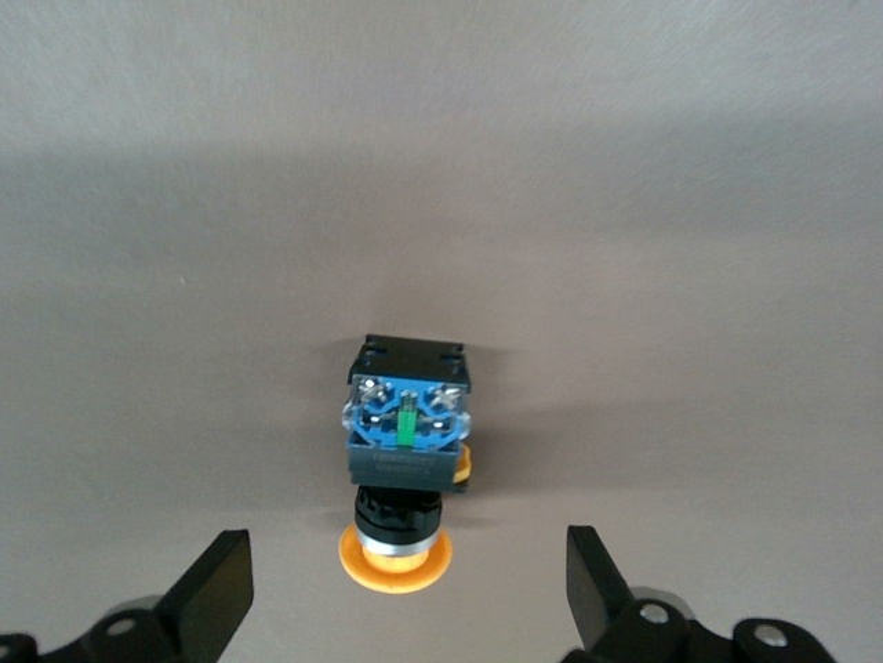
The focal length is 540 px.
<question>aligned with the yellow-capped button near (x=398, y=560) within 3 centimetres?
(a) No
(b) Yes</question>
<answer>(b) Yes</answer>
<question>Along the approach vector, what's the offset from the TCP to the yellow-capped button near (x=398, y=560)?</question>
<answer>10 millimetres</answer>
